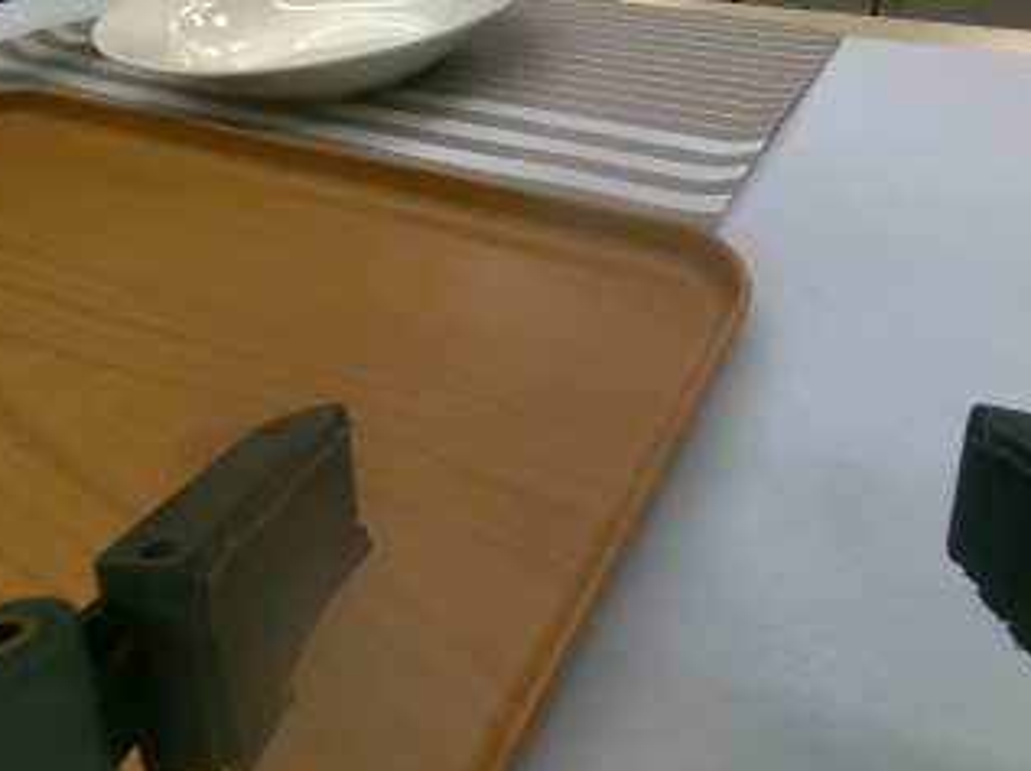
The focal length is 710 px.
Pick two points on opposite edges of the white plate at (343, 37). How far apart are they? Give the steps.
Actual span ≈ 15.0 cm
Opposite edges: (102, 50), (450, 50)
Apparent span = 450 - 102 = 348 px
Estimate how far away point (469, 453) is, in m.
0.171
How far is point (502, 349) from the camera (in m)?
0.197
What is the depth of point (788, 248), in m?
0.231
